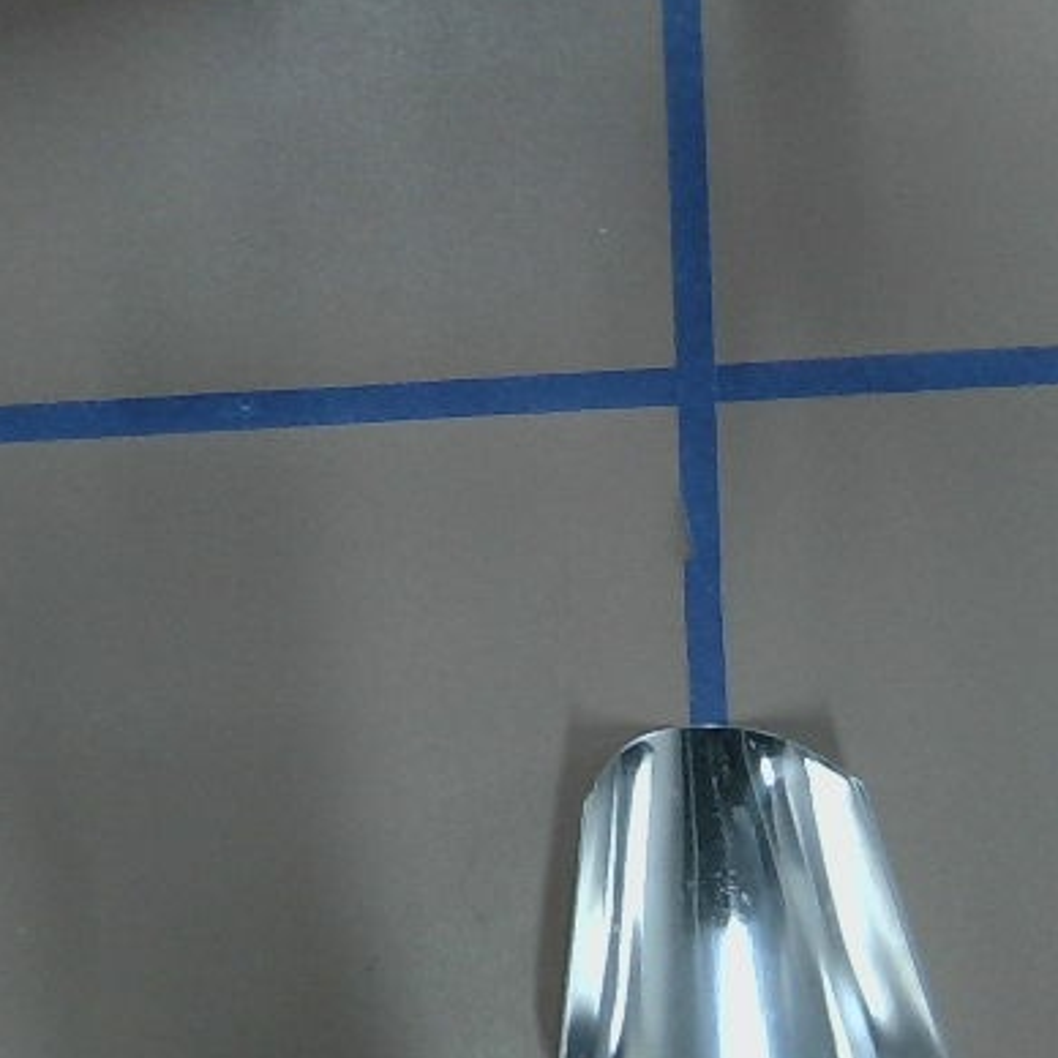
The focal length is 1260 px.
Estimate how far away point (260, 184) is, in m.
0.332
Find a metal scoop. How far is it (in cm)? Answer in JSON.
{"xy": [762, 1032], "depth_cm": 31.3}
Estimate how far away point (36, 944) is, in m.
0.343
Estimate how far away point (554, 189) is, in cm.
33.0
